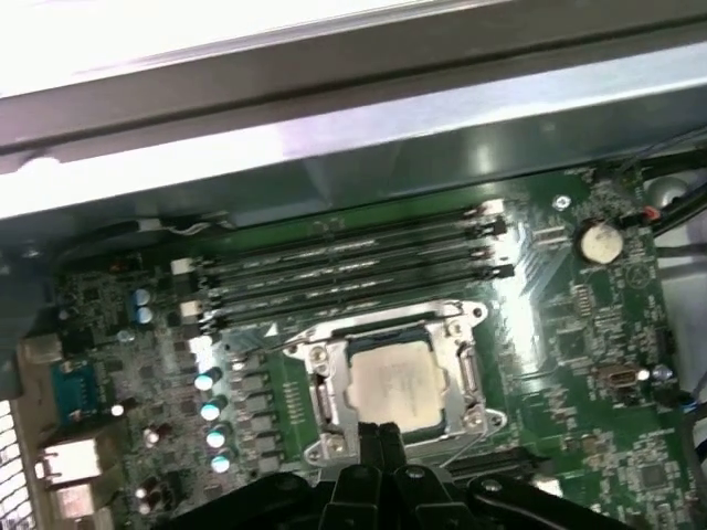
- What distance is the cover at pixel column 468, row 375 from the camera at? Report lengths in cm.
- 21.4 centimeters
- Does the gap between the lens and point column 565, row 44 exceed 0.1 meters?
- No
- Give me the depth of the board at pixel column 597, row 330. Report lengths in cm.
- 22.1 centimeters
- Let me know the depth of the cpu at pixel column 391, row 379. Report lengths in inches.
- 8.3 inches
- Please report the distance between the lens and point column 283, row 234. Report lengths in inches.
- 8.6 inches
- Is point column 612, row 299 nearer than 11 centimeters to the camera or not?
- No
